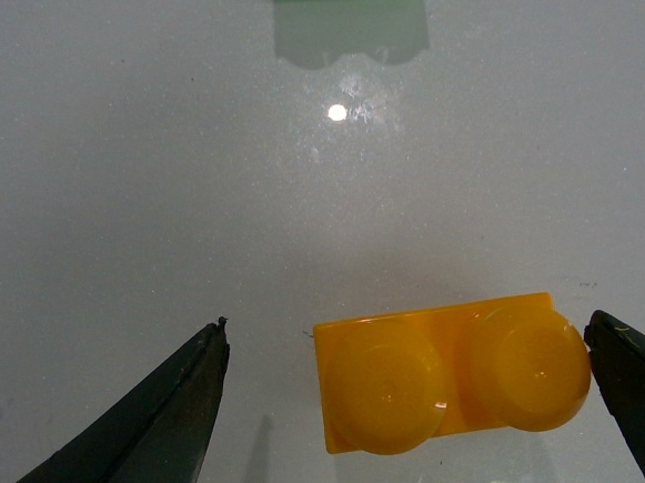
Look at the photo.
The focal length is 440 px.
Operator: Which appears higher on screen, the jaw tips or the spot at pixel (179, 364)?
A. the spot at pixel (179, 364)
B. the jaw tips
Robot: B
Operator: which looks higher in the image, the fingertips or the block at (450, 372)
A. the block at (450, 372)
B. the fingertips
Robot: B
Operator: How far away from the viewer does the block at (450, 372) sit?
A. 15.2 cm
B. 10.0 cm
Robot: B
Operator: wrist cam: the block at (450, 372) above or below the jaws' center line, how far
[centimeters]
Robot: down: 1.0 cm
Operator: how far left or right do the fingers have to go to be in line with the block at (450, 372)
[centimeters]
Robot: right: 1.3 cm
